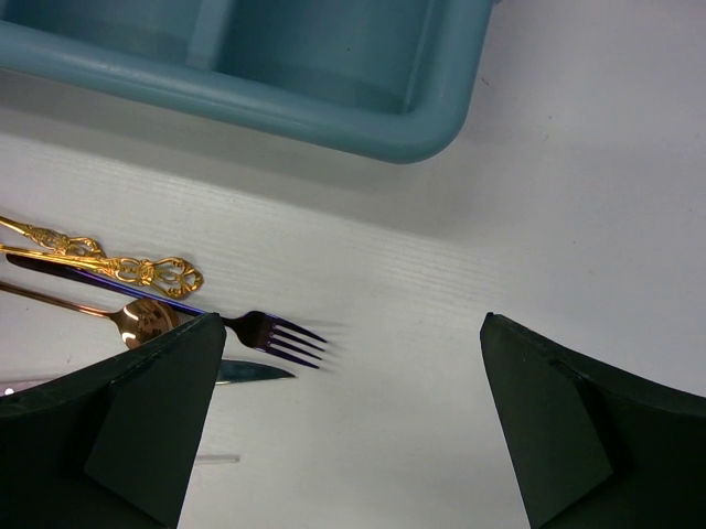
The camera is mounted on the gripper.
(1) Pushing the copper spoon at (143, 320) away from the thin purple metal fork at (260, 331): left or right, camera view?
Solution: Left
(2) If the arm carries something sideways from the thin purple metal fork at (260, 331) to the gold filigree handle at (82, 247), which direction does it move across the picture, left or right?
Solution: Left
